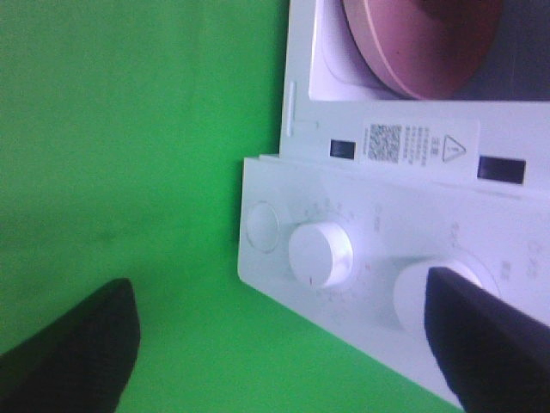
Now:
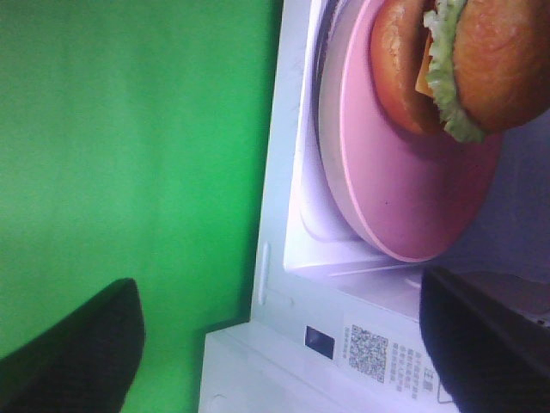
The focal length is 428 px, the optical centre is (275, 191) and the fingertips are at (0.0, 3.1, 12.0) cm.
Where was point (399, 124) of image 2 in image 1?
out of view
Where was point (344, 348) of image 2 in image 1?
[363, 146]
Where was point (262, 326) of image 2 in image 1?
[291, 152]
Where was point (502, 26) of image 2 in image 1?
out of view
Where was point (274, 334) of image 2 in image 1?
[303, 154]
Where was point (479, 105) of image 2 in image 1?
out of view
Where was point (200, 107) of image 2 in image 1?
out of view
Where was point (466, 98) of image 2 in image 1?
out of view
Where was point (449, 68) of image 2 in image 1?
out of view
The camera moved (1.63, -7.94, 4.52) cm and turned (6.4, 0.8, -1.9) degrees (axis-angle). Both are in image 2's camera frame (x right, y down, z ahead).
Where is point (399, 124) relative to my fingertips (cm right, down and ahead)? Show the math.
In image 1: out of view, so can't triangulate
Estimated depth: about 30.0 cm
Right of the camera = (x - centre x) * depth / focal length = (399 - 275) * 30.0 / 428 = 8.7 cm
Down from the camera = (y - centre y) * depth / focal length = (124 - 191) * 30.0 / 428 = -4.7 cm
From the fingertips = (right, down, depth) - fingertips = (8.7, -4.7, 30.0) - (0.0, 3.1, 12.0) = (8.7, -7.8, 18.0) cm
Would the fingertips close on that exact spot? no
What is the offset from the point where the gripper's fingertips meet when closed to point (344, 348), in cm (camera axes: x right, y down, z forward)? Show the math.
In image 1: (363, 146)
Lens distortion: small
With the camera's turn undone = (363, 146) rotated by (-6.4, -0.8, 1.9) degrees = (357, 197)
Parallax in y = 197 - 348 = -151 px
Pixels from centre = 197 - 191 = 6 px
Depth = (focal length * move down - pixels from centre * move ahead) / parallax = (428 * (-7.94) - 6 * 4.52) / (-151) = (-3398.32 - 27.12) / (-151) = -3425.44 / (-151) = 22.7 cm
Right of the camera = (x - centre x) * depth / focal length = (344 - 275) * 22.7 / 428 = 3.7 cm
Down from the camera = (y - centre y) * depth / focal length = (348 - 191) * 22.7 / 428 = 8.3 cm
From the fingertips = (right, down, depth) - fingertips = (3.7, 8.3, 22.7) - (0.0, 3.1, 12.0) = (3.7, 5.2, 10.7) cm
Would the fingertips close on that exact spot? no
